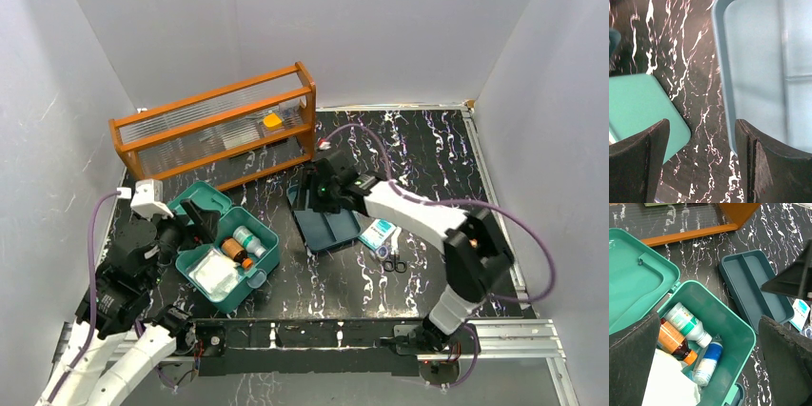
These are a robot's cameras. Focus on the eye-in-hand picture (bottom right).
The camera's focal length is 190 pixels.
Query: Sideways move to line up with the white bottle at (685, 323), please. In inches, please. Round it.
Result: Left: 2 in.
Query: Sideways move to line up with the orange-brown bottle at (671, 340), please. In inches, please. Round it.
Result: Left: 3 in.
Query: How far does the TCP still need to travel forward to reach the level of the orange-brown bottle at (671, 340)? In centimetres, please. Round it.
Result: About 8 cm.
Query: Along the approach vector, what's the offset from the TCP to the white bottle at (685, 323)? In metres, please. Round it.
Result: About 0.11 m.
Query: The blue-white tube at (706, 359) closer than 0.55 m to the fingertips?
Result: Yes.
